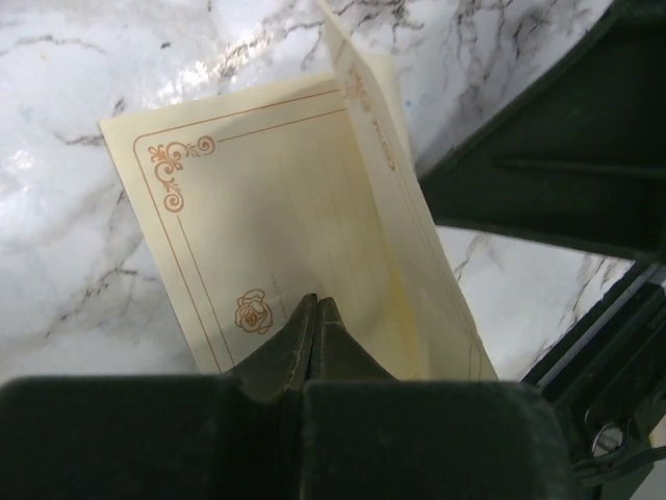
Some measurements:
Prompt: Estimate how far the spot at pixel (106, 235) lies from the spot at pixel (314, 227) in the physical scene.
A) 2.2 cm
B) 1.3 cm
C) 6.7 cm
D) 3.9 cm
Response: C)

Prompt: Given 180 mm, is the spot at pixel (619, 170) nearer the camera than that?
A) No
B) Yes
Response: B)

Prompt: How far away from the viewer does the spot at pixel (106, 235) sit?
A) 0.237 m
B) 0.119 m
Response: B)

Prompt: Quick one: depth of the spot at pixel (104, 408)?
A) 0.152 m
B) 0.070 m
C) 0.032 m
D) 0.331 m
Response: C)

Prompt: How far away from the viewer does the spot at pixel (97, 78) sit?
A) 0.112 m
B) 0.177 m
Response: A)

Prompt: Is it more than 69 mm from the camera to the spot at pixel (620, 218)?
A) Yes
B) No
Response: A)

